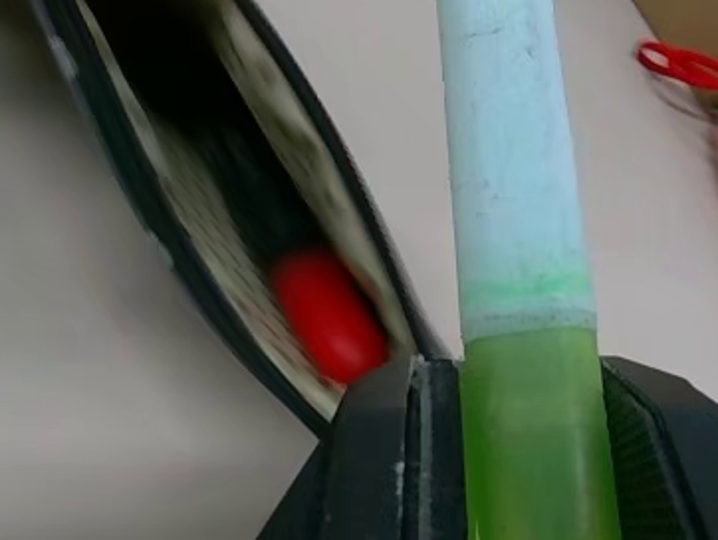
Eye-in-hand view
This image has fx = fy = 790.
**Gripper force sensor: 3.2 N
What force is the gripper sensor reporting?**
3.2 N

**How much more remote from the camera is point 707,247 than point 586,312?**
About 34.0 cm

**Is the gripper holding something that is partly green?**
Yes, it is

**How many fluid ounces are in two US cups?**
Two US cups hold 16 US fluid ounces.

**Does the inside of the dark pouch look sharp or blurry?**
Blurry

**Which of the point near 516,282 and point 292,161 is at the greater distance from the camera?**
Point 292,161

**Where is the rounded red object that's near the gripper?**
Inside the open pouch

